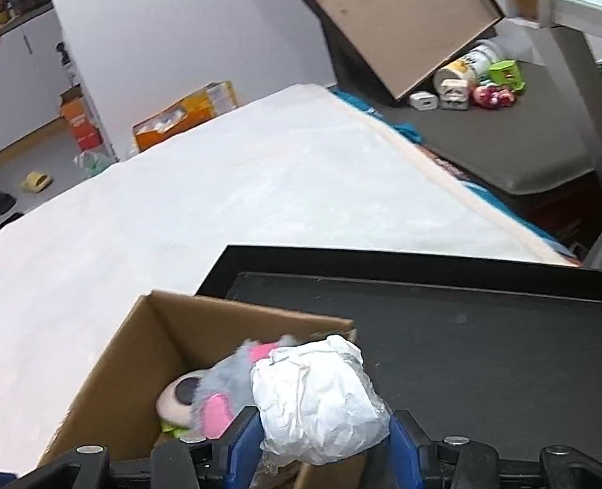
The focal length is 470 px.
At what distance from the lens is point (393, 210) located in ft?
1.627

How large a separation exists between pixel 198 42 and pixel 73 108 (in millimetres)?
870

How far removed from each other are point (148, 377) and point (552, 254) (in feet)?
1.155

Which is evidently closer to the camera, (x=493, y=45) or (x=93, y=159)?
(x=493, y=45)

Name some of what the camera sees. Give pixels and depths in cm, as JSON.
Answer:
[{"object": "crumpled white wad", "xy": [317, 404], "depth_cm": 13.0}]

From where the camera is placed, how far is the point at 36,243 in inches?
25.56

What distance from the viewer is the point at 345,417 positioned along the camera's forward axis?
0.127 metres

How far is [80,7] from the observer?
4.400ft

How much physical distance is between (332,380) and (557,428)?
233mm

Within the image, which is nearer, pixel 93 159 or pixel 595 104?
pixel 595 104

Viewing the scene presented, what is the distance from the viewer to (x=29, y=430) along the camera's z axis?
1.230 feet

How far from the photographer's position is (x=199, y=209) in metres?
0.593

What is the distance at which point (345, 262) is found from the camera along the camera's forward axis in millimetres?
417

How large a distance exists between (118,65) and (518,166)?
141.2cm

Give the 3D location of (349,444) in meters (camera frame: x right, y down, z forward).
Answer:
(0.013, 0.057, 0.126)

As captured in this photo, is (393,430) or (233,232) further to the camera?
(233,232)

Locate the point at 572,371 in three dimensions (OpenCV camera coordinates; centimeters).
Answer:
(20.2, 9.0, 30.2)

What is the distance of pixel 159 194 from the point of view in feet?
2.135
